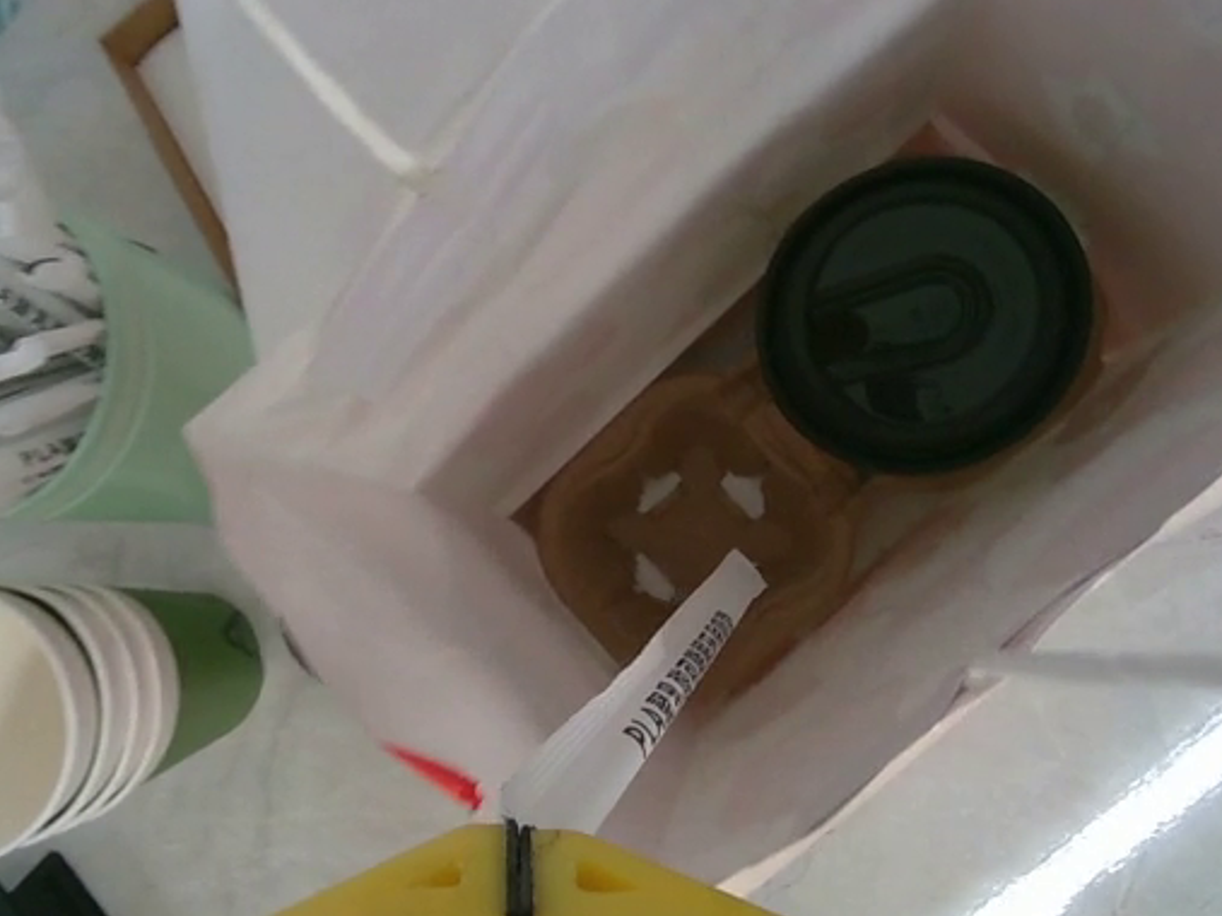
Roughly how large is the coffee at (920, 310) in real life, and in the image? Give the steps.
Physical size ≈ 8.5 cm
Opposite edges: (855, 180), (992, 454)
Size in the image = sqrt((992 - 855)^2 + (454 - 180)^2) = 306 px
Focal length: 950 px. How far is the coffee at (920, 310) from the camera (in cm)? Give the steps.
Distance from the camera = focal length * physical size / size in the image = 950 * 8.5 / 306 = 26.4 cm
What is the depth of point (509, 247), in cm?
20.7
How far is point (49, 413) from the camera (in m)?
0.266
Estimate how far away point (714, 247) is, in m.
0.301
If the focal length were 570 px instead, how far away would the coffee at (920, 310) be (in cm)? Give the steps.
Distance from the camera = focal length * physical size / size in the image = 570 * 8.5 / 306 = 15.8 cm
